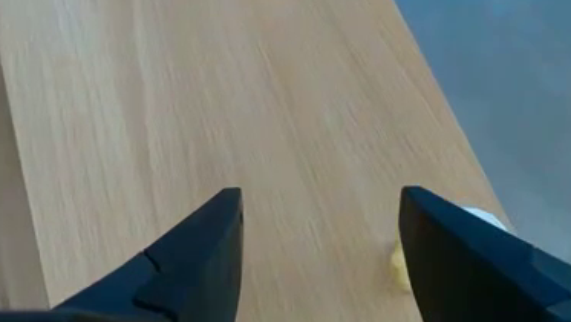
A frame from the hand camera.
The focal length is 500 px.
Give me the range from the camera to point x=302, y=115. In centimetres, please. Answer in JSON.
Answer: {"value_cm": 23.5}
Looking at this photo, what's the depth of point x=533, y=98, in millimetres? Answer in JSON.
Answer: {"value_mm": 1393}
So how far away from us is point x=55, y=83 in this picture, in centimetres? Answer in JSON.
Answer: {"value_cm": 23.0}
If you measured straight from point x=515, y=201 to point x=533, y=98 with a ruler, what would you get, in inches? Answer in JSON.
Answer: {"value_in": 12.4}
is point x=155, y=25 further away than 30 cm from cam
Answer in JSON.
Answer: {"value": false}
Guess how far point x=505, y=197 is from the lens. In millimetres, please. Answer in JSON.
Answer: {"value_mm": 1298}
